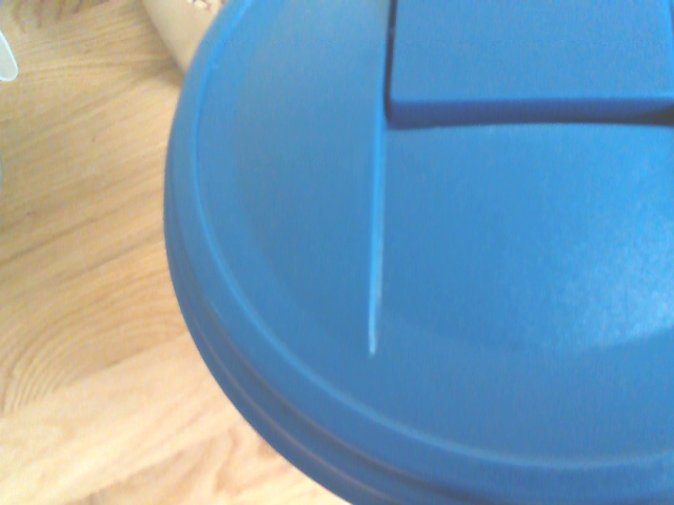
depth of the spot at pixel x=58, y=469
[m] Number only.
0.330
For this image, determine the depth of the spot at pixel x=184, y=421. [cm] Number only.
33.7
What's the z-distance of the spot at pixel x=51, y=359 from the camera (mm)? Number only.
349
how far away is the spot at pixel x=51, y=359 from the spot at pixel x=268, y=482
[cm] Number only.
13.6
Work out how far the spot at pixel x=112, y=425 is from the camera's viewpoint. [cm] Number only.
33.7
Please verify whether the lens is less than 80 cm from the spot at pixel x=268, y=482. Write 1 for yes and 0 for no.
1
